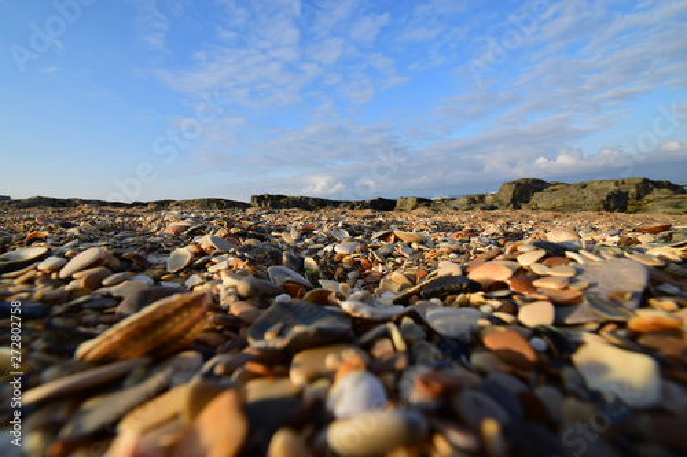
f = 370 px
If I'm looking through this camera, how far away is the beach stone at [297, 327]?
Approx. 146 millimetres

Identify the larger of the flat white stone at [620, 373] and the striped shell.
The striped shell

What is the longest dimension of the beach stone at [297, 327]?
Approx. 43 millimetres

